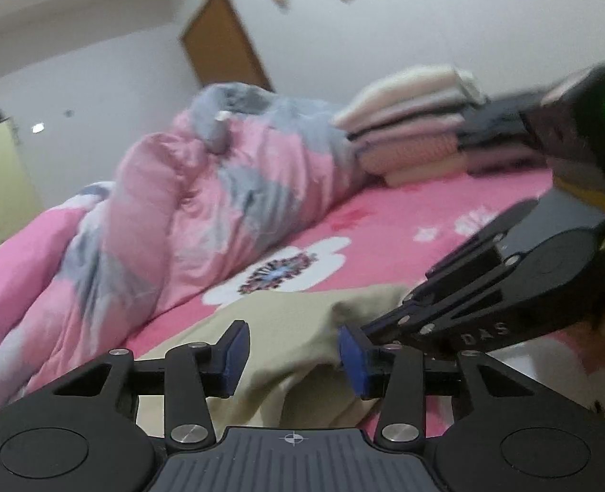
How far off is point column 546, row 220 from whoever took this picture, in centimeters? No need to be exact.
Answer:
15 centimeters
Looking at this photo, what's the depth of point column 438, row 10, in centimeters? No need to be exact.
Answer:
124 centimeters
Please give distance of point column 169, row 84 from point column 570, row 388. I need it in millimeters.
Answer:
2994 millimeters
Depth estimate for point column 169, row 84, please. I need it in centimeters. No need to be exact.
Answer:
252 centimeters
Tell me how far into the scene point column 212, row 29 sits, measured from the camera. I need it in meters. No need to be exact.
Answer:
2.22 meters
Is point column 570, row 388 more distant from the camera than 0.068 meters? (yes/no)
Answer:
yes
